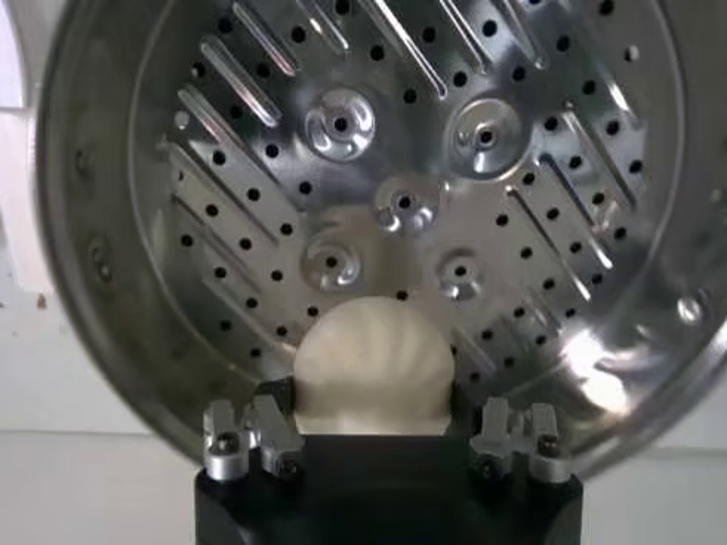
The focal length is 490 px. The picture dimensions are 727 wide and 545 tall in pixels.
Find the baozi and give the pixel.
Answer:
[373, 365]

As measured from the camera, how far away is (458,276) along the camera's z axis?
0.914ft

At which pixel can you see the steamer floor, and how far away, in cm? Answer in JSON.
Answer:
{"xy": [403, 178], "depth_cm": 25.4}

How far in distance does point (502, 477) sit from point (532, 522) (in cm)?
1.8

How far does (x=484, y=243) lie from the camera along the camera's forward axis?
0.886ft

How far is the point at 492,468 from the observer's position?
0.495 ft

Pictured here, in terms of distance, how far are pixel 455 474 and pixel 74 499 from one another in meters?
0.43

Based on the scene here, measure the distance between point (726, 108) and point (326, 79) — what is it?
0.17 m

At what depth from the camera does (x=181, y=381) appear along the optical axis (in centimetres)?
25.7

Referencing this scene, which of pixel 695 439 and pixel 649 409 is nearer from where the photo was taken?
pixel 649 409

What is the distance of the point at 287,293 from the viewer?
0.929 feet

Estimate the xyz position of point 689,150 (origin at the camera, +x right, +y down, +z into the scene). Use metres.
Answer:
(0.156, -0.059, 0.239)

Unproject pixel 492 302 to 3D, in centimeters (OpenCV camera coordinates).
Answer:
(7.4, 1.8, 28.5)

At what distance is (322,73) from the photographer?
0.23 meters

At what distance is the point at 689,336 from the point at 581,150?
0.10 metres

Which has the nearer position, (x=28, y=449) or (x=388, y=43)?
(x=388, y=43)

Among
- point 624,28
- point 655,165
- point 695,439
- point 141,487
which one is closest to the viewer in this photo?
point 624,28

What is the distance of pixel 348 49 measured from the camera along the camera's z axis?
22.7 centimetres

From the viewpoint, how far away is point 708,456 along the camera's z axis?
1.752 ft
